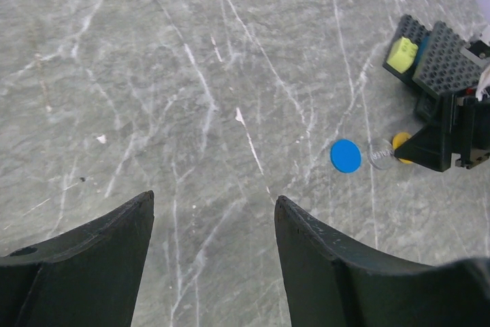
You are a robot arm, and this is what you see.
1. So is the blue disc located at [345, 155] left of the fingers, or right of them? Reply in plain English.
Relative to my fingers, the blue disc located at [345, 155] is on my right.
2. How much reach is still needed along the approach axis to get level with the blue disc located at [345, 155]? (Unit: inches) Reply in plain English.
To be level with the blue disc located at [345, 155], the gripper must still advance 8.0 in.
